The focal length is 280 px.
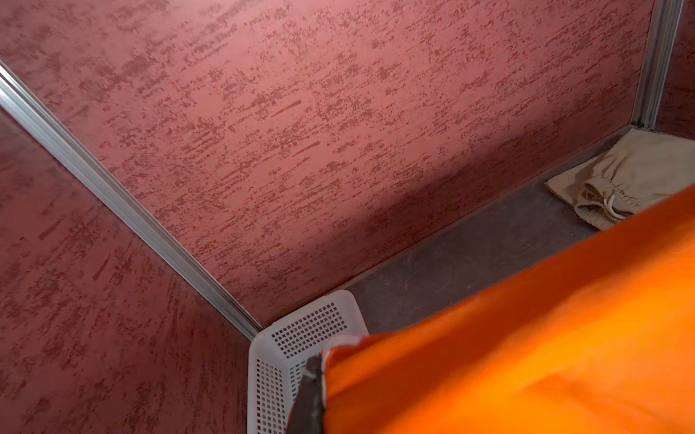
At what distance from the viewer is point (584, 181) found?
678 mm

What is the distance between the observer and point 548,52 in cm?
65.2

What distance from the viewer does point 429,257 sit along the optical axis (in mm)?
764

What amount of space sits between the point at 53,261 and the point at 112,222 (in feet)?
0.475

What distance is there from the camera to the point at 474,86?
63.5 centimetres

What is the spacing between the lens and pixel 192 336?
1.867ft

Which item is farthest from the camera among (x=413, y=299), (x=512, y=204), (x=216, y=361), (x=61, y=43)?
(x=512, y=204)

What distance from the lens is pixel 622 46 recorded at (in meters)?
0.709

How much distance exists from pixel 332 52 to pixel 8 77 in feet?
1.651

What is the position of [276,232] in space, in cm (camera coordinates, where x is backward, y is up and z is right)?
(-67.5, -3.4, -17.4)

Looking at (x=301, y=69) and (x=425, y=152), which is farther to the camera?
(x=425, y=152)

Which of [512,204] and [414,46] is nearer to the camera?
[414,46]

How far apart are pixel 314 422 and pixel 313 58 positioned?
54.1cm

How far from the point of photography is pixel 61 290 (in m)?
0.358

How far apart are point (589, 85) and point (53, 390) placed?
3.721 feet

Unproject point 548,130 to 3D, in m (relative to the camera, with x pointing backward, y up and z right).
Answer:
(-0.768, 0.209, 0.512)

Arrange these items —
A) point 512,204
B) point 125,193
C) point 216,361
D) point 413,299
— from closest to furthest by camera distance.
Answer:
point 125,193
point 216,361
point 413,299
point 512,204

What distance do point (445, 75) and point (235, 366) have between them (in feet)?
2.536

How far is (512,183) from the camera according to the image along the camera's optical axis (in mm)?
827

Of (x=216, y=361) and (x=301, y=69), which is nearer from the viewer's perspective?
(x=301, y=69)

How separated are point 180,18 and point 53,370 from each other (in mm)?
478

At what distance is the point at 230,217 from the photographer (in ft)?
2.027

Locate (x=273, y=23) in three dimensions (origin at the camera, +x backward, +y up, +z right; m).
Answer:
(-0.457, 0.302, -0.124)
